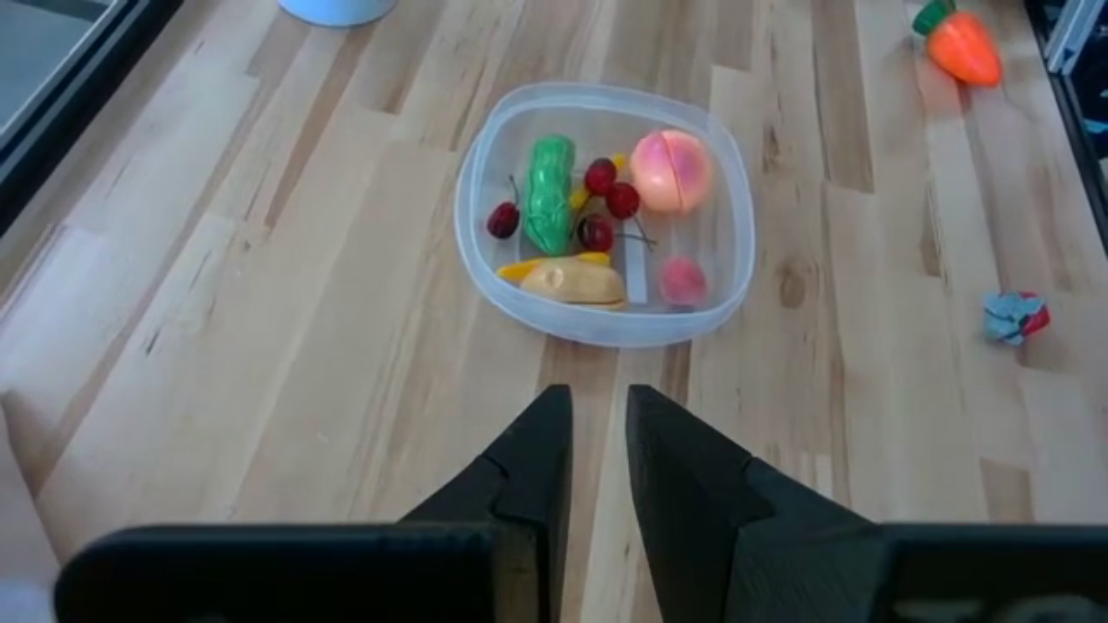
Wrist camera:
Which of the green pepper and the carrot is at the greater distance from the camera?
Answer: the carrot
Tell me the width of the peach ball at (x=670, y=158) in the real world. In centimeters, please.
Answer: approximately 5.1cm
